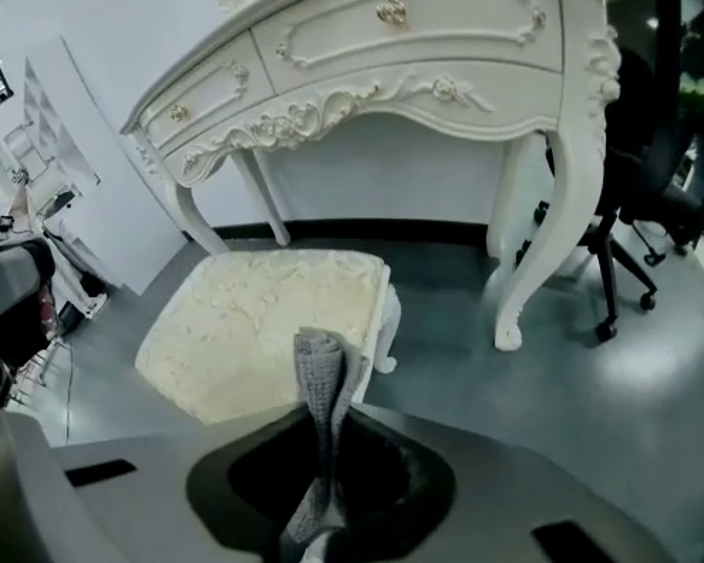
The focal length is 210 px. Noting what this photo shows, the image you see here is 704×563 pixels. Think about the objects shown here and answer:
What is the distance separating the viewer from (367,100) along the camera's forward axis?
0.252 m

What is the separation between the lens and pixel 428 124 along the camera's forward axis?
0.825ft

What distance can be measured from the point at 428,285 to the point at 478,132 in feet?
1.866

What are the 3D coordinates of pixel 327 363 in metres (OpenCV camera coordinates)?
(-0.011, 0.039, 0.097)

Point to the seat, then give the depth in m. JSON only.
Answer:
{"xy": [256, 329], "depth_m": 0.215}

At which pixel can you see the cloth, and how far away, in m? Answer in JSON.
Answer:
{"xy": [320, 398], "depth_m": 0.091}

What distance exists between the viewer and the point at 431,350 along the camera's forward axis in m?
0.600

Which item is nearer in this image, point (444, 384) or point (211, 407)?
point (211, 407)

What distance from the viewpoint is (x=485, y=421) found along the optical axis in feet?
1.455

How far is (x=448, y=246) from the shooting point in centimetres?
84.8

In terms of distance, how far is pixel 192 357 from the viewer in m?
0.206

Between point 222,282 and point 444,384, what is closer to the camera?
point 222,282

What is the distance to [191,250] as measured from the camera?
1301mm

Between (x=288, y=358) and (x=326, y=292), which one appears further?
(x=326, y=292)

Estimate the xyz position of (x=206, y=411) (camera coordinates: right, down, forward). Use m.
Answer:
(-0.146, 0.131, 0.168)

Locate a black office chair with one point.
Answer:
[650,199]

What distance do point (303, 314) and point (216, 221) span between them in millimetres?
1324

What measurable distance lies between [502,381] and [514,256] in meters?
0.496

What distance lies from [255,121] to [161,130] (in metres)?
0.249

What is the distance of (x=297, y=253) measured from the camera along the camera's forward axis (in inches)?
11.42

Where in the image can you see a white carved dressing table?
(420, 30)
